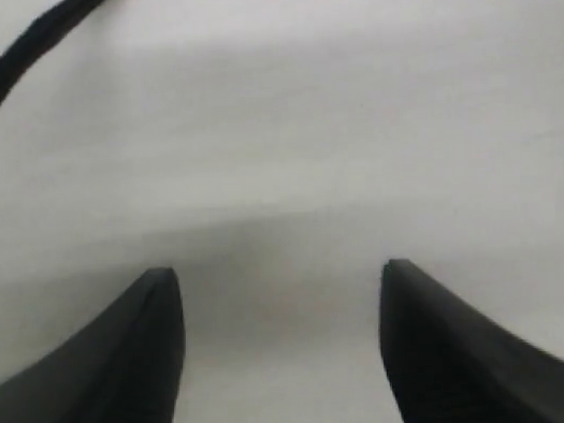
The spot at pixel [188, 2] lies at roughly 16 cm from the camera.
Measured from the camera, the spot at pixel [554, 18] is 17 cm away.
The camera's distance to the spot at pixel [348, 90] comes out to 17 cm.
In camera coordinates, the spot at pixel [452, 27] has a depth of 17 cm.
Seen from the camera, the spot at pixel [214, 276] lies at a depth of 18 cm.
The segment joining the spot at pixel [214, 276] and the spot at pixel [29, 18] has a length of 10 cm.
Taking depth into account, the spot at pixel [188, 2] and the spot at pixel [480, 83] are 10 cm apart.
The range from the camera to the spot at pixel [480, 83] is 17 cm.
